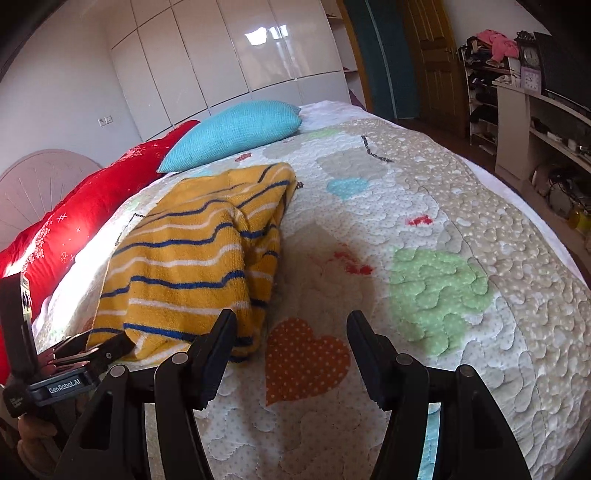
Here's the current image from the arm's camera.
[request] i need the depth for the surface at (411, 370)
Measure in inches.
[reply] 2.6 in
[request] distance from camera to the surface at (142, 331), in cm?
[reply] 13.2 cm
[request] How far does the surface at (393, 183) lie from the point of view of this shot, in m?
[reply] 0.241 m
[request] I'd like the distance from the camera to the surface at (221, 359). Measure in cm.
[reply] 8.6 cm
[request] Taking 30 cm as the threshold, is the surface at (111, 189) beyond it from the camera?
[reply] yes
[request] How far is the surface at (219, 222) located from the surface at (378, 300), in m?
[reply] 0.132 m
